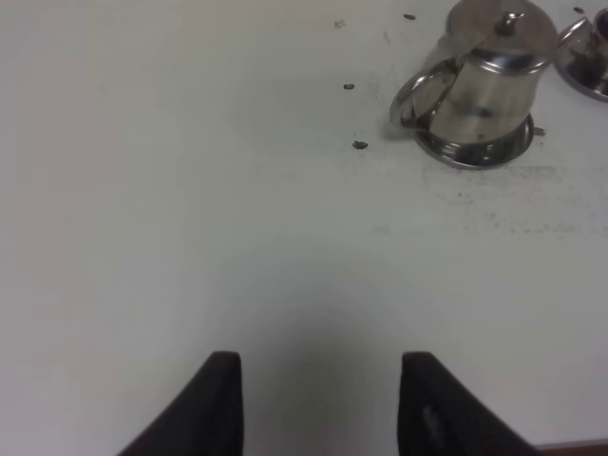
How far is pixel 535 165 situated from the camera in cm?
43.2

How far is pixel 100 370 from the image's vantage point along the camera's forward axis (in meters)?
0.333

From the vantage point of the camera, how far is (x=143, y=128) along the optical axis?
1.437ft

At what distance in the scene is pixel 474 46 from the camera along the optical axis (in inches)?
14.10

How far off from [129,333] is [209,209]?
0.329 ft

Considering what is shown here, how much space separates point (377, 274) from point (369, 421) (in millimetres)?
95

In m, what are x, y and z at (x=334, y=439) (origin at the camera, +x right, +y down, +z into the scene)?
(0.017, 0.116, 0.317)

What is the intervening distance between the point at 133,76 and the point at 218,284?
205mm

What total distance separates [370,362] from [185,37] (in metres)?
0.319

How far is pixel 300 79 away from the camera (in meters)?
0.474

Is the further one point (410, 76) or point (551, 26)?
point (410, 76)

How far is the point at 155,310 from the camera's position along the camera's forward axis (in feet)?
1.167

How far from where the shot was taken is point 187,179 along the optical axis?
413mm

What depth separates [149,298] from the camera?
0.360m

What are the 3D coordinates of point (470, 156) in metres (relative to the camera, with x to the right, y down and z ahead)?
(0.120, -0.050, 0.417)

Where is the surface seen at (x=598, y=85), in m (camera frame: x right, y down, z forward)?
(0.236, -0.113, 0.467)

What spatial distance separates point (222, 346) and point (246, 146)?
0.158 metres

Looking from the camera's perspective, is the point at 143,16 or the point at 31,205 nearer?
the point at 31,205

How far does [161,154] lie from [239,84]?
92 millimetres

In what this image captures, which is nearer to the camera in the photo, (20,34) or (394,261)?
(394,261)

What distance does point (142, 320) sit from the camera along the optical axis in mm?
352
